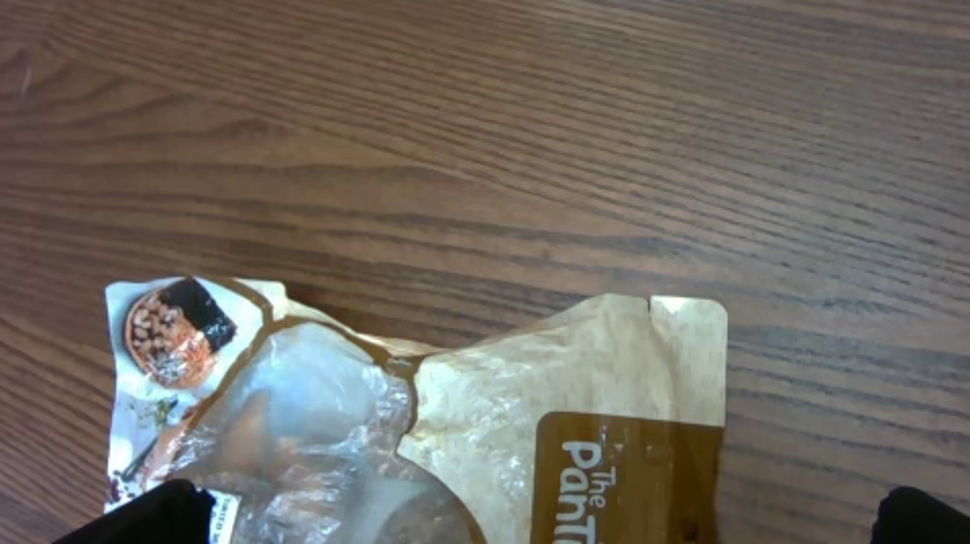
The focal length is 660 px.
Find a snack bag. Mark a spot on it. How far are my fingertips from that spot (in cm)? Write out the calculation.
Where the fingertips would meet: pixel (557, 519), depth ≈ 9.5 cm
Snack bag: pixel (467, 490), depth ≈ 20.8 cm
Ahead = object depth − fingertip depth = 20.8 − 9.5 = 11.3 cm
Right of the fingertips ≈ -2.9 cm
Down from the fingertips ≈ 3.2 cm
Total distance = √(ahead² + right² + down²) = √(11.3² + (-2.9)² + 3.2²) = 12.1 cm
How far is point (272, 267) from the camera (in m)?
0.28
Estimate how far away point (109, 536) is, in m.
0.07
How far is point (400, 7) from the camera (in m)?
0.28
